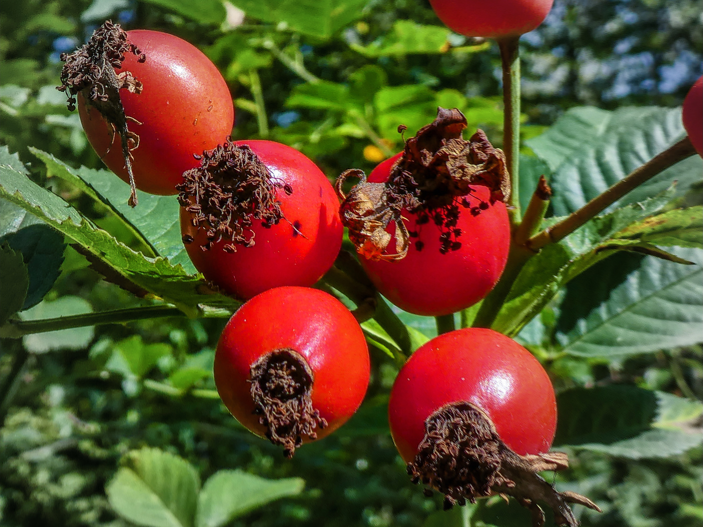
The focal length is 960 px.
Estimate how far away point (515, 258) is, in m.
0.120
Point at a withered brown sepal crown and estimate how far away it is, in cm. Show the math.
Position in the image: (104, 84)
Edges: (92, 33), (135, 205)
Span in pixels = sqrt((135 - 92)**2 + (205 - 33)**2) = 177 px
Actual span ~ 2.0 cm
Depth = focal length * actual span / span in pixels = 960 * 2.0 / 177 = 10.8 cm
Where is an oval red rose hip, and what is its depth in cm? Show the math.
Position in the image: (299, 352)
Edges: (286, 453), (300, 287)
Span in pixels = sqrt((300 - 286)**2 + (453 - 287)**2) = 167 px
Actual span ~ 1.7 cm
Depth = focal length * actual span / span in pixels = 960 * 1.7 / 167 = 9.8 cm
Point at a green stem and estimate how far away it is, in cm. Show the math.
Position in the image: (512, 118)
Edges: (509, 36), (514, 225)
Span in pixels = sqrt((514 - 509)**2 + (225 - 36)**2) = 189 px
Actual span ~ 2.3 cm
Depth = focal length * actual span / span in pixels = 960 * 2.3 / 189 = 11.7 cm
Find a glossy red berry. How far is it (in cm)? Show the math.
Position in the image: (479, 423)
Edges: (415, 351), (572, 526)
Span in pixels = sqrt((572 - 415)**2 + (526 - 351)**2) = 235 px
Actual span ~ 2.5 cm
Depth = focal length * actual span / span in pixels = 960 * 2.5 / 235 = 10.2 cm
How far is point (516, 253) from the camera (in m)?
0.120
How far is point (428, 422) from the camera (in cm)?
10.0
